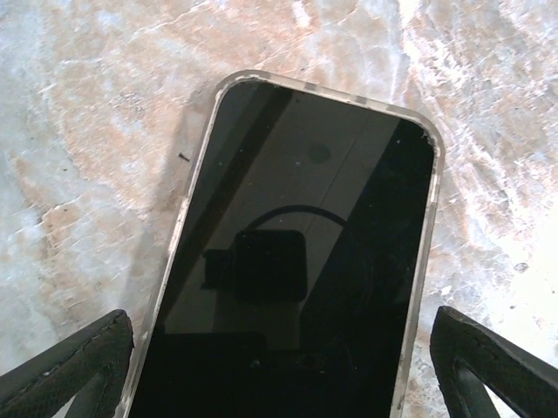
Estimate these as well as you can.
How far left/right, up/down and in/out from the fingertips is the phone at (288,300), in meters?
right by 0.002, up by 0.003, forward by 0.007
